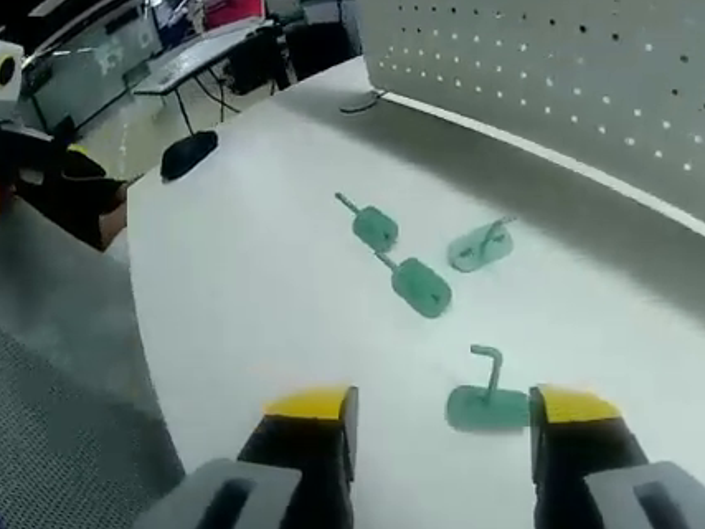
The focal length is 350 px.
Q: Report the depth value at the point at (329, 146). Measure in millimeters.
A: Approx. 376 mm.
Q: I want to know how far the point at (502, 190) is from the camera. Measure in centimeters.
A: Approx. 25.9 cm.
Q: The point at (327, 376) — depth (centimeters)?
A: Approx. 20.2 cm.
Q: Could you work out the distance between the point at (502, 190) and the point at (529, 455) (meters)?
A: Approx. 0.202 m.
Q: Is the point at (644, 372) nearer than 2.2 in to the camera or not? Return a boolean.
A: False
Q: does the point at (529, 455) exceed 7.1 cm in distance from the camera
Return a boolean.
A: True
